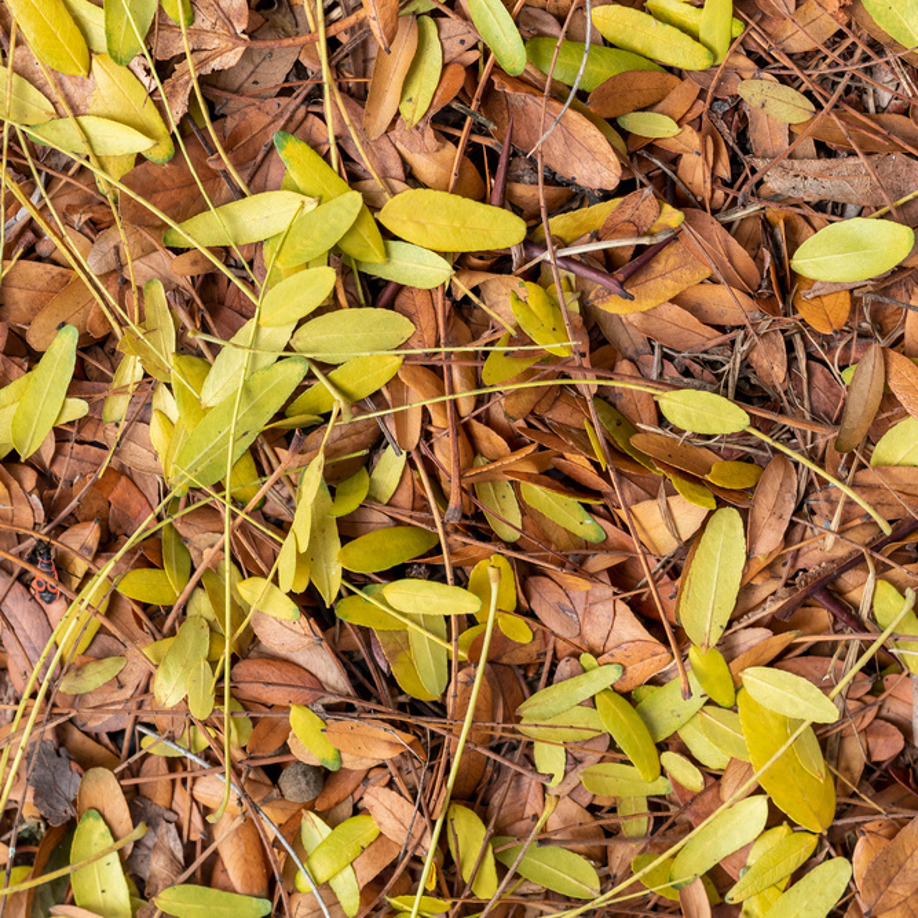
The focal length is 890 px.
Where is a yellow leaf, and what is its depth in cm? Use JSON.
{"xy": [450, 222], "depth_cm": 26.4}
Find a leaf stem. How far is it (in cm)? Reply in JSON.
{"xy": [826, 478], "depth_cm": 26.6}
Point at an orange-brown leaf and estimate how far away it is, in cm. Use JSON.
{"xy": [862, 399], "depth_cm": 27.0}
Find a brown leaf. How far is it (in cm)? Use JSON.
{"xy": [845, 179], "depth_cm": 26.9}
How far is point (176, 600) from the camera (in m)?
0.286
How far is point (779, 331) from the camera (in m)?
0.275
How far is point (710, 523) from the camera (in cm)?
27.2
